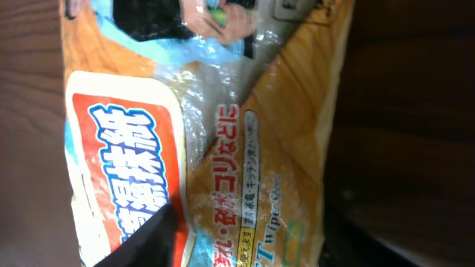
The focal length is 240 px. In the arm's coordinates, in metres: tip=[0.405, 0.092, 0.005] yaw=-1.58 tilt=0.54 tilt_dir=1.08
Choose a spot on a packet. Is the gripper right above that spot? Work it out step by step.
Packet: pixel (200, 104)
Where the gripper would land: (234, 220)
Gap right in the picture ≈ 0.002 m
Gap up in the picture ≈ 0.047 m
Picture right, in the arm's axes = (cos(yaw), sin(yaw)) = (cos(-1.58), sin(-1.58)) = (-0.009, -1.000)
Picture up, in the arm's axes = (-sin(yaw), cos(yaw)) = (1.000, -0.009)
Move = gap right × picture right + gap up × picture up = 0.002 × (-0.009, -1.000) + 0.047 × (1.000, -0.009) = (0.047, -0.002) m
Goal = tip + move = (0.405, 0.092) + (0.047, -0.002) = (0.452, 0.090) m
Distance to move = √(0.047² + (-0.002)²) = 0.047 m
Lined up (within 0.02 m)? 0.047 ≥ 0.02, so no
